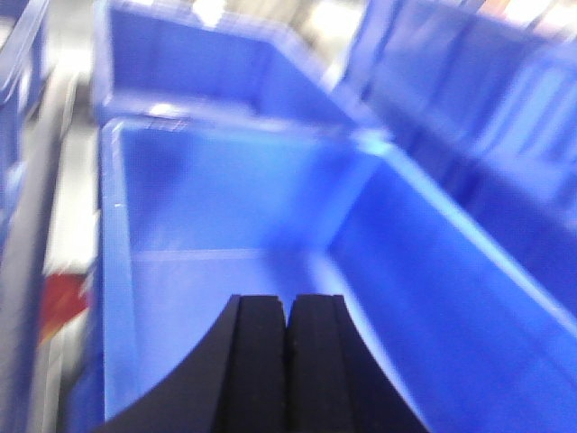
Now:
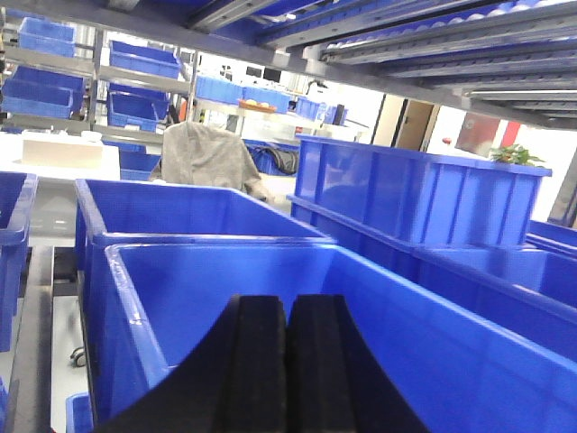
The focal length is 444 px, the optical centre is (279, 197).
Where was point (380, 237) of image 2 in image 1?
[441, 136]
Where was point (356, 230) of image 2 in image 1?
[415, 118]
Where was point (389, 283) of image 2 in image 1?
[441, 220]
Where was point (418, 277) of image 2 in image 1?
[474, 193]
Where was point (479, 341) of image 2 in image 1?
[538, 329]
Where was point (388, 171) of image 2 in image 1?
[473, 54]
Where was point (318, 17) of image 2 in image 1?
out of view
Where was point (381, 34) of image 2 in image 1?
out of view
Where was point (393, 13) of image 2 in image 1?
out of view
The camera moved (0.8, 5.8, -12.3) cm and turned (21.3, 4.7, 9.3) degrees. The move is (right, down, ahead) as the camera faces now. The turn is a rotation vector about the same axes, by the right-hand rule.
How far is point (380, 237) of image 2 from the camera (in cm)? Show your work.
Same point in image 1: (441, 136)
Lens distortion: small
With the camera's turn undone = (441, 136) rotated by (-21.3, -4.7, -9.3) degrees = (403, 280)
Parallax in y = 280 − 237 = 43 px
Pixels from centre = 280 − 197 = 83 px
Depth = (focal length × move down − pixels from centre × move ahead) ÷ parallax = (444 × 5.8 − 83 × (-12.3)) ÷ 43 = (2575.2 − (-1020.9)) ÷ 43 = 3596.1 ÷ 43 = 83.6 cm
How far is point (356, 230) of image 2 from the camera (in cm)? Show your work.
Same point in image 1: (415, 118)
Lens distortion: small
With the camera's turn undone = (415, 118) rotated by (-21.3, -4.7, -9.3) degrees = (375, 267)
Parallax in y = 267 − 230 = 37 px
Pixels from centre = 267 − 197 = 70 px
Depth = (focal length × move down − pixels from centre × move ahead) ÷ parallax = (444 × 5.8 − 70 × (-12.3)) ÷ 37 = (2575.2 − (-861)) ÷ 37 = 3436.2 ÷ 37 = 92.9 cm
